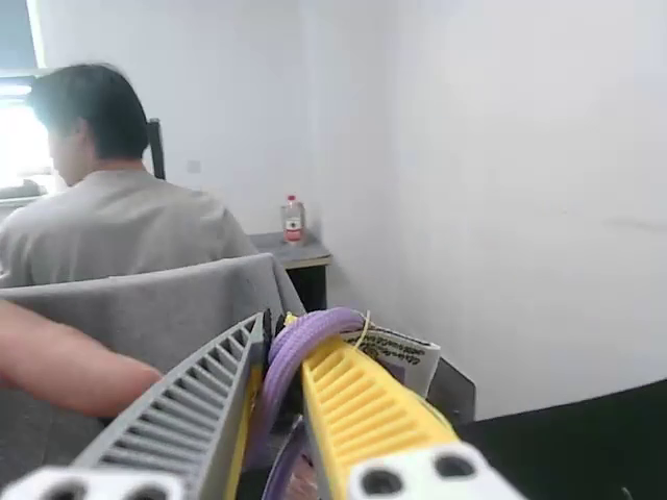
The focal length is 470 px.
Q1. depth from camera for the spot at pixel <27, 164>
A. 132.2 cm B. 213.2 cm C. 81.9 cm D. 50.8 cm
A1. B.

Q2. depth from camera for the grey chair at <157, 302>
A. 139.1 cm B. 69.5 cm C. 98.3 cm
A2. B.

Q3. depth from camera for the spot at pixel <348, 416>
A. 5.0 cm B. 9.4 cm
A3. B.

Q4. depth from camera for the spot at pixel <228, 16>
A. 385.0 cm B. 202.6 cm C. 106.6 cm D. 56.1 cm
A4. B.

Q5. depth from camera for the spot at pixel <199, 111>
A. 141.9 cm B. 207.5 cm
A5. B.

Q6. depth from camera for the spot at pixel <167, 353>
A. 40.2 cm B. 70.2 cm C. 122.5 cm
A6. B.

